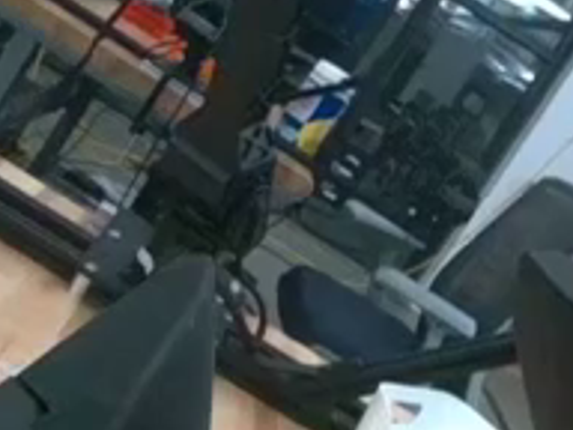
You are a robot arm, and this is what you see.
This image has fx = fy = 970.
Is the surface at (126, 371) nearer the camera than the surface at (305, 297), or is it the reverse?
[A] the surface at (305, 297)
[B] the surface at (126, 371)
B
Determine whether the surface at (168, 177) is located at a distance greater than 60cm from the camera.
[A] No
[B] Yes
B
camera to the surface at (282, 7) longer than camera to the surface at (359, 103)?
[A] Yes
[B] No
B
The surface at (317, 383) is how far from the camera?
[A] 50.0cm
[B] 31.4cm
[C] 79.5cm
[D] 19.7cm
C
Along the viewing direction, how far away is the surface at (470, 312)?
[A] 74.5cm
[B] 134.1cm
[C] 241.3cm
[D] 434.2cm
C
